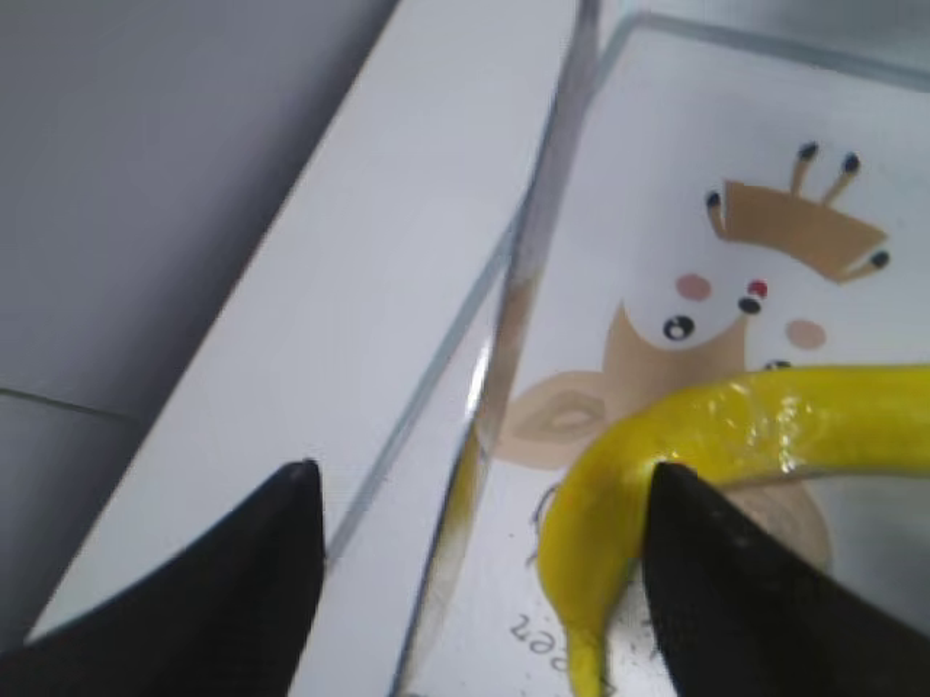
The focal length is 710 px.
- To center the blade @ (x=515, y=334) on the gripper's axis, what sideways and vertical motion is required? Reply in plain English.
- The alignment correction needed for the blade @ (x=515, y=334) in gripper coordinates is 16 millimetres right and 34 millimetres down.
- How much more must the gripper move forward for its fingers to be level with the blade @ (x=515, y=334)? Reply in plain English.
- Along the gripper's pointing direction, the blade @ (x=515, y=334) lies ahead of the fingertips by 175 millimetres.
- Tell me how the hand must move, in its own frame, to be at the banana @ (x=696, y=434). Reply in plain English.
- Measured from the fingertips in the gripper's frame, the banana @ (x=696, y=434) lies 72 millimetres right, 42 millimetres down and 107 millimetres forward.
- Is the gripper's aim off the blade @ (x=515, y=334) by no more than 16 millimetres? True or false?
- false
